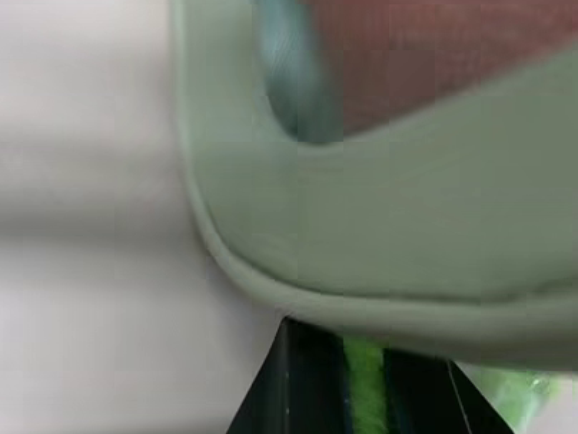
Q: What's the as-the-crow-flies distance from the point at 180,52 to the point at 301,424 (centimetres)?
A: 7.1
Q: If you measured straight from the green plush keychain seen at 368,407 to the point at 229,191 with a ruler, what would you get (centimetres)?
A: 4.4
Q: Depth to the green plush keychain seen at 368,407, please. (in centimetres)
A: 6.8
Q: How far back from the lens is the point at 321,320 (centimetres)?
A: 7.2
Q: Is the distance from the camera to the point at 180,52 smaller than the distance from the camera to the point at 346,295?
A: no
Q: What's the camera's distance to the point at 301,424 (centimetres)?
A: 6.2
